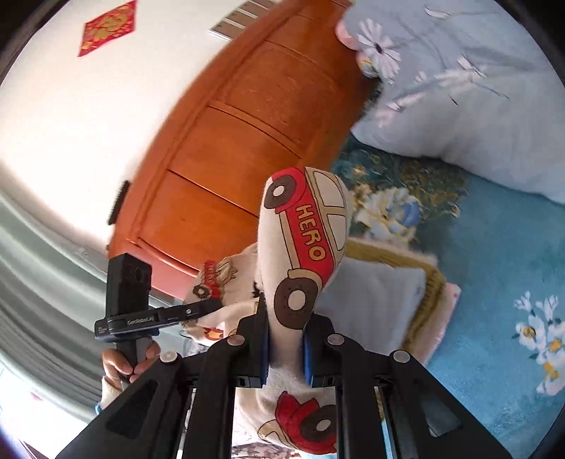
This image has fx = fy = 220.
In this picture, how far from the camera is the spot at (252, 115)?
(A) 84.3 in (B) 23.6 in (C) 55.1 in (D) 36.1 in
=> (B) 23.6 in
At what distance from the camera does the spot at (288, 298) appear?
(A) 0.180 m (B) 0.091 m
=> (B) 0.091 m
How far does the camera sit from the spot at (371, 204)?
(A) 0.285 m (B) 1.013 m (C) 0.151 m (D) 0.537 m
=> (D) 0.537 m
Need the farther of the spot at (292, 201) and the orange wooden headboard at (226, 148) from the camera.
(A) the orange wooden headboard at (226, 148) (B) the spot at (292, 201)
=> (A) the orange wooden headboard at (226, 148)
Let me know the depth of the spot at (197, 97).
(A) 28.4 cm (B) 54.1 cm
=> (B) 54.1 cm
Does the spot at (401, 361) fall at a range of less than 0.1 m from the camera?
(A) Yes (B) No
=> (A) Yes
